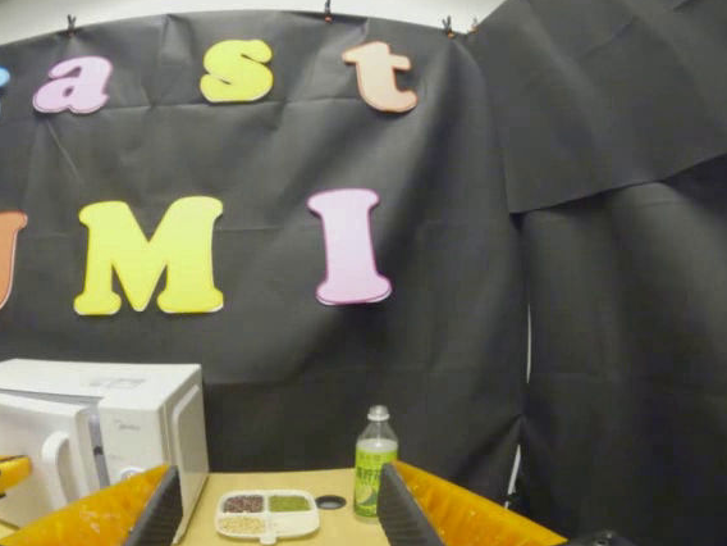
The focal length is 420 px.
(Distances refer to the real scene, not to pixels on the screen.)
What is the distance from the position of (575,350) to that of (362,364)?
1.612ft

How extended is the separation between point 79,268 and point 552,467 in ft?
4.062

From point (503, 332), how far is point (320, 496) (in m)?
0.608

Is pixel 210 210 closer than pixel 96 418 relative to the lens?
No

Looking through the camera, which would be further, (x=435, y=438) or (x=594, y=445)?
(x=435, y=438)

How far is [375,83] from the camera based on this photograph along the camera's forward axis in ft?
3.294

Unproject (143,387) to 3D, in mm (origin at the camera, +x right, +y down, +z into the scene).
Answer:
(-300, 180, 487)

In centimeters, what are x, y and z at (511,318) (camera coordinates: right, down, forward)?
(37.5, 11.8, 97.4)

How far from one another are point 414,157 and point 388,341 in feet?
1.653

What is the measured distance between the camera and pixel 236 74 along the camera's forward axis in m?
0.928

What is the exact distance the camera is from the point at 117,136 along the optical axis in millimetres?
829

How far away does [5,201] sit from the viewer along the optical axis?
714 millimetres

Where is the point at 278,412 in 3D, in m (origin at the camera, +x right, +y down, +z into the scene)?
(-0.177, 0.344, 0.831)

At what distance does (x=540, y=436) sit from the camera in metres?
0.866

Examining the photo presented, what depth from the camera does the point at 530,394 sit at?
93.3 cm

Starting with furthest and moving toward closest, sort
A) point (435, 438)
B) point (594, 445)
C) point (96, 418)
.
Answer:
point (435, 438), point (594, 445), point (96, 418)

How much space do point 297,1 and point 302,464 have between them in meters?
1.518

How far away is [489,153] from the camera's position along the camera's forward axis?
1.040 metres

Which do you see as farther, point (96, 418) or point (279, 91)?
point (279, 91)

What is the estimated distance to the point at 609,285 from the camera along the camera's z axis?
748 millimetres

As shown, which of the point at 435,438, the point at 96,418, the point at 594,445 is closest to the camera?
the point at 96,418

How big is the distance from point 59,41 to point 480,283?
1.433m

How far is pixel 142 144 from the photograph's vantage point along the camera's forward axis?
0.849m
